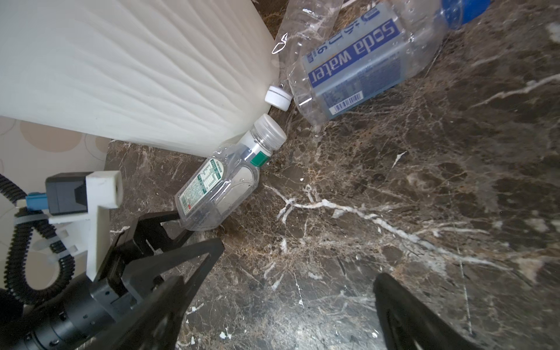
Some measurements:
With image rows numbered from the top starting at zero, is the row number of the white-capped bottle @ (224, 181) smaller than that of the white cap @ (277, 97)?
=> no
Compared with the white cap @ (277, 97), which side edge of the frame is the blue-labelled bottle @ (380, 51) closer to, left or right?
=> right
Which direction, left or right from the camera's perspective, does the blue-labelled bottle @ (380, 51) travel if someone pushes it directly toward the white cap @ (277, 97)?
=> left
